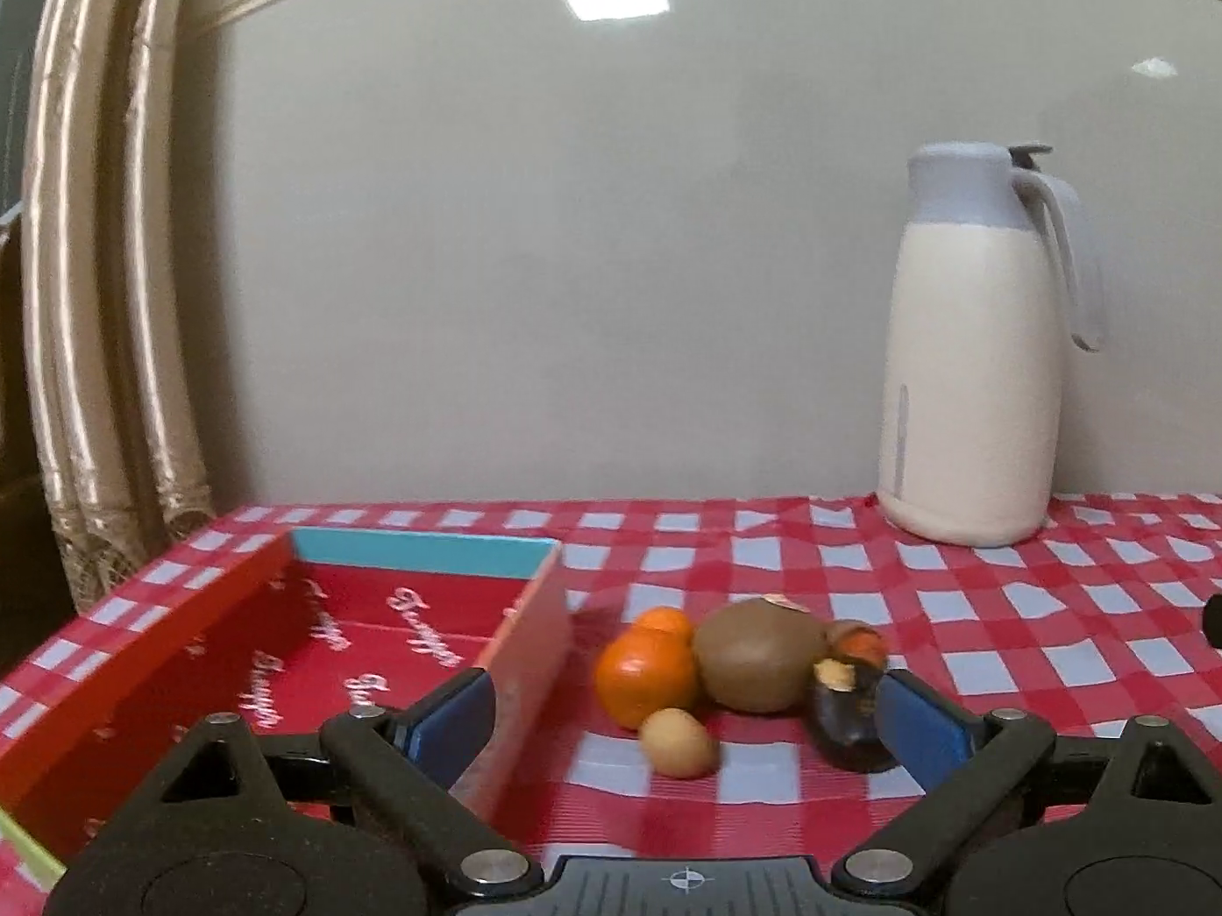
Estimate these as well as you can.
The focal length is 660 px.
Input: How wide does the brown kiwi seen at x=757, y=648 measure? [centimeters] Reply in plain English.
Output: In reality, the brown kiwi seen at x=757, y=648 is 5.3 cm wide.
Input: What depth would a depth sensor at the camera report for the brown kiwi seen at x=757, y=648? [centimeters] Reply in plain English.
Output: The distance between the camera and the brown kiwi seen at x=757, y=648 comes out to 25.6 cm.
